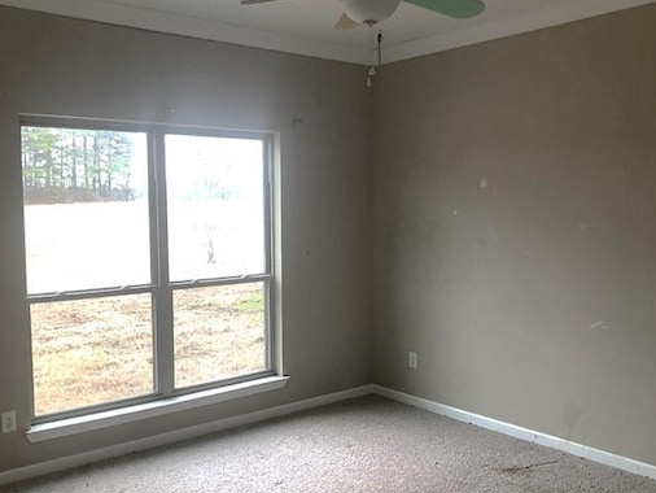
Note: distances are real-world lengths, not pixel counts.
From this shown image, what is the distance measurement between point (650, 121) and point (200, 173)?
8.53 ft

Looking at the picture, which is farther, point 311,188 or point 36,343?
point 311,188

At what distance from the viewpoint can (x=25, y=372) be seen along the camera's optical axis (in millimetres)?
3427

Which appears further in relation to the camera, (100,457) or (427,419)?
(427,419)

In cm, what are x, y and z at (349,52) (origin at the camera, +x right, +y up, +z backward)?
(15, 141, -473)

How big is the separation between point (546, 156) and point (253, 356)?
2292 mm

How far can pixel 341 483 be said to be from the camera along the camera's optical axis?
3.42m

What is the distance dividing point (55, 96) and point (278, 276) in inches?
72.7

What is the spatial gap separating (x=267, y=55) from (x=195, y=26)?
0.57m

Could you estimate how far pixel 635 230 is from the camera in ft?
11.6

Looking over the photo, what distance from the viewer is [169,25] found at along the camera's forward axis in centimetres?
382

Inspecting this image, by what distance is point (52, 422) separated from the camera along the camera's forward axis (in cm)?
356

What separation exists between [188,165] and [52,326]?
1.27 m

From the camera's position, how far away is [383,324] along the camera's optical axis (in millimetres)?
4947

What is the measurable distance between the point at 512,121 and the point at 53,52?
106 inches

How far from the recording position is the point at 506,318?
164 inches

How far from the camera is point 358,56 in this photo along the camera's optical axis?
15.7 feet

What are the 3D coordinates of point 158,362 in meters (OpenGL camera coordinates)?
(-1.05, -0.72, -3.97)

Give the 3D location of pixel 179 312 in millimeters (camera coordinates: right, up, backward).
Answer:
(-940, -414, -4069)

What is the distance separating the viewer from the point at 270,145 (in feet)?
14.7
